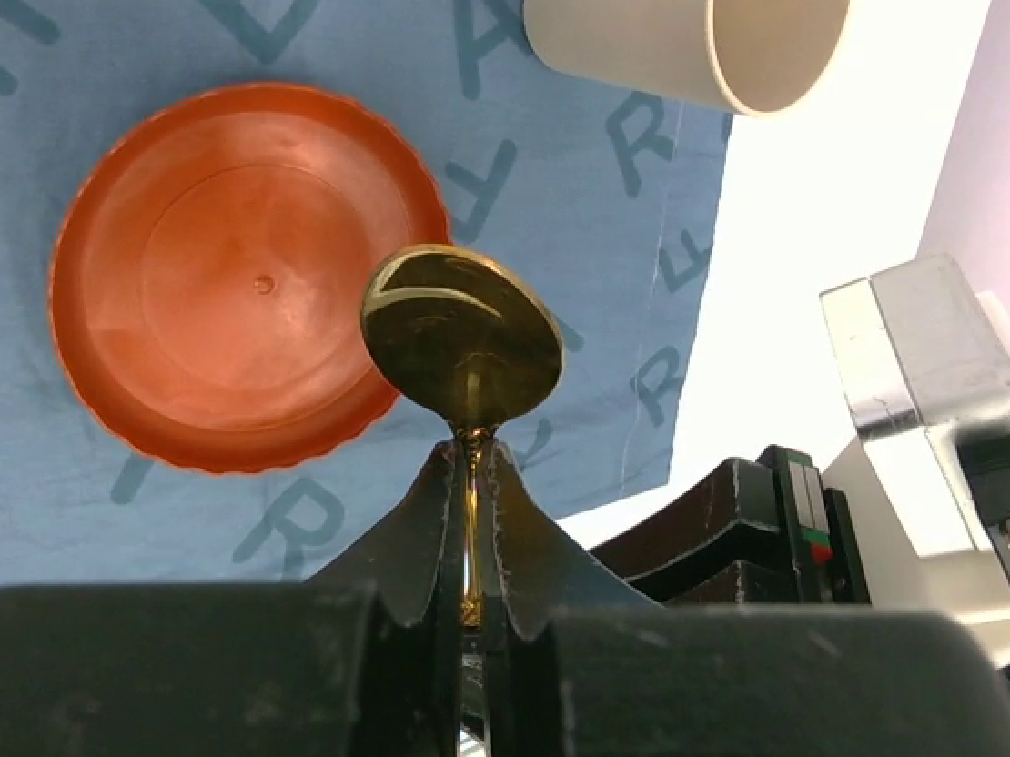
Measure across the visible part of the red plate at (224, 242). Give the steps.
Physical size: about 17.0 cm
Edges: (177, 465), (304, 87)
Apparent size = sqrt((304 - 177)^2 + (465 - 87)^2) = 399 px
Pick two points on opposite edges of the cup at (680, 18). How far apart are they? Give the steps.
Physical size: about 14.0 cm
Edges: (525, 18), (845, 18)
Apparent size = 845 - 525 = 320 px
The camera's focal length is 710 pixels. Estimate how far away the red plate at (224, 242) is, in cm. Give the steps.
Distance = focal length * physical size / apparent size = 710 * 17.0 / 399 = 30.3 cm
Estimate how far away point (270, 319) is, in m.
0.326
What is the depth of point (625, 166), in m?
0.414
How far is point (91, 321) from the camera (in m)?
0.282
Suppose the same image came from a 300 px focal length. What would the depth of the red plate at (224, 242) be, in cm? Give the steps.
Distance = focal length * physical size / apparent size = 300 * 17.0 / 399 = 12.8 cm
